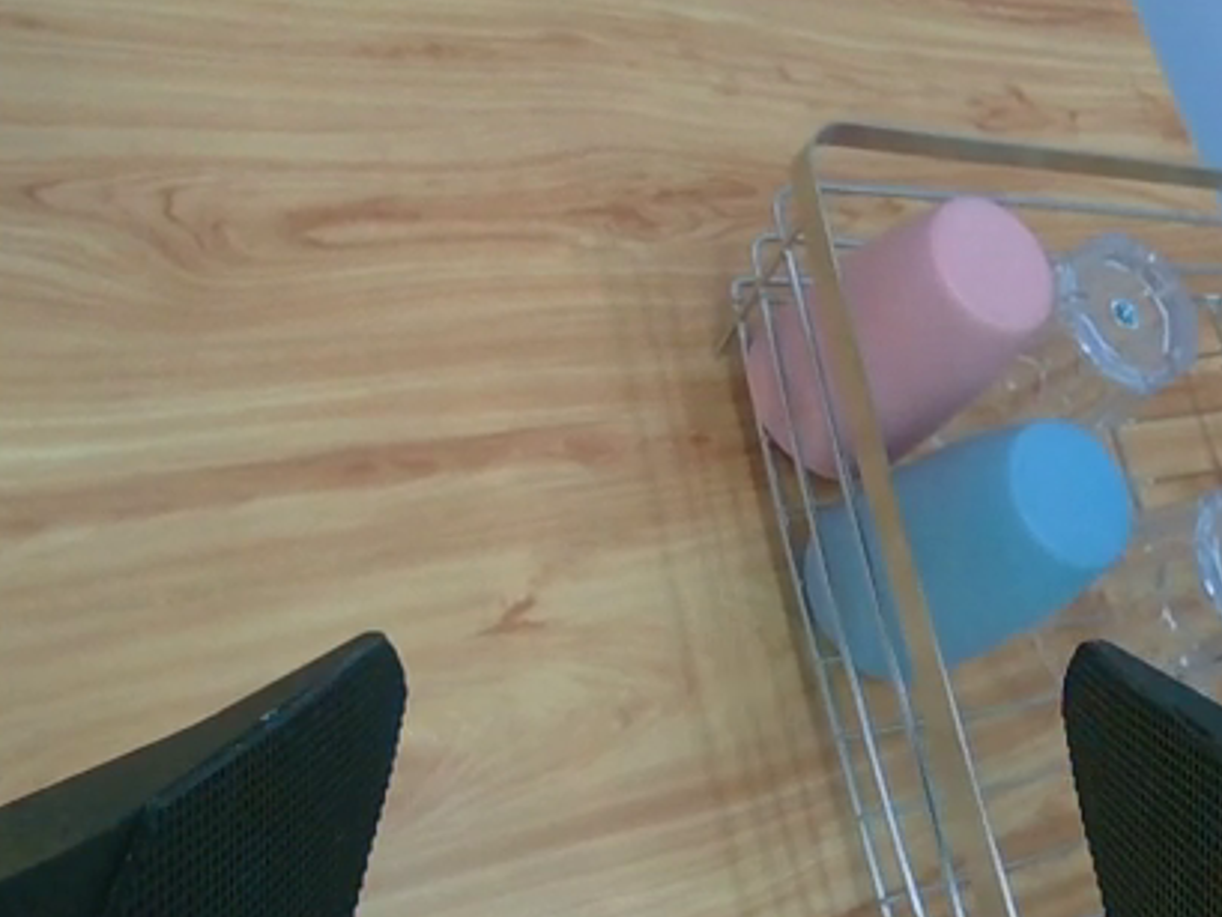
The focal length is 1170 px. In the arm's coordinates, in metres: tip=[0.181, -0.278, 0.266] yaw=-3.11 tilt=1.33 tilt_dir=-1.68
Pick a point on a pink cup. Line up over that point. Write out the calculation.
Pink cup: pixel (948, 297)
Spot straight below the gripper: (343, 898)
Gap right in the picture ≈ 0.140 m
Gap up in the picture ≈ 0.182 m
Picture right, in the arm's axes = (cos(yaw), sin(yaw)) = (cos(-3.11), sin(-3.11)) = (-1.000, -0.032)
Picture up, in the arm's axes = (-sin(yaw), cos(yaw)) = (0.032, -1.000)
Move = gap right · picture right + gap up · picture up = 0.140 · (-1.000, -0.032) + 0.182 · (0.032, -1.000) = (-0.134, -0.186) m
Goal = tip + move = (0.181, -0.278) + (-0.134, -0.186) = (0.047, -0.464) m
Distance to move = √((-0.134)² + (-0.186)²) = 0.229 m
Lined up before the move (within 0.02 m)? 0.229 ≥ 0.02, so no
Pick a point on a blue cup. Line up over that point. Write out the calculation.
Blue cup: pixel (1014, 512)
Spot straight below the gripper: (343, 898)
Gap right in the picture ≈ 0.163 m
Gap up in the picture ≈ 0.112 m
Picture right, in the arm's axes = (cos(yaw), sin(yaw)) = (cos(-3.11), sin(-3.11)) = (-1.000, -0.032)
Picture up, in the arm's axes = (-sin(yaw), cos(yaw)) = (0.032, -1.000)
Move = gap right · picture right + gap up · picture up = 0.163 · (-1.000, -0.032) + 0.112 · (0.032, -1.000) = (-0.159, -0.117) m
Goal = tip + move = (0.181, -0.278) + (-0.159, -0.117) = (0.022, -0.395) m
Distance to move = √((-0.159)² + (-0.117)²) = 0.197 m
Lined up before the move (within 0.02 m)? 0.197 ≥ 0.02, so no
